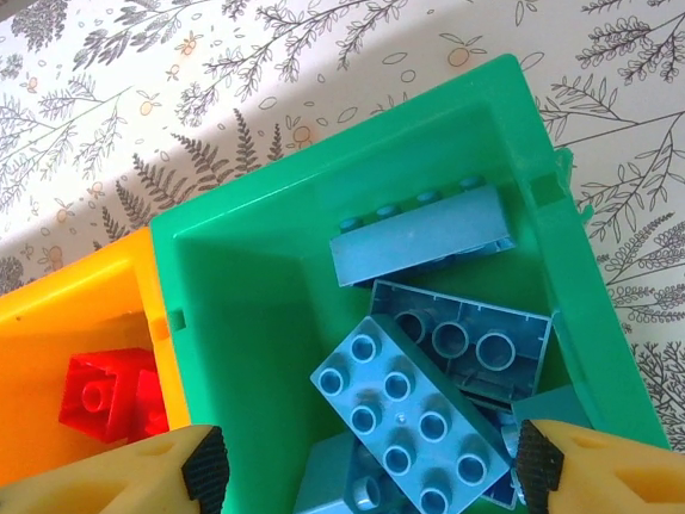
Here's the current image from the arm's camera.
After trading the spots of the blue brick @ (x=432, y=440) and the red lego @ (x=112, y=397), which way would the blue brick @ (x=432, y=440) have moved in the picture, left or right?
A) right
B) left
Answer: B
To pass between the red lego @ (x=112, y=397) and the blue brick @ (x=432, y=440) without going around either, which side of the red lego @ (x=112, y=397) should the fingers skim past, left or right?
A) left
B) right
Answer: B
